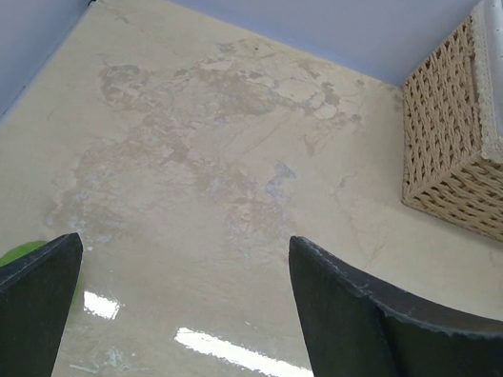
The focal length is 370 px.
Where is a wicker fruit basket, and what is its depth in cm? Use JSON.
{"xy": [451, 182], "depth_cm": 44.0}
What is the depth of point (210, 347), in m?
0.37
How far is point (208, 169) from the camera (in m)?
0.47
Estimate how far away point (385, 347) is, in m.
0.07
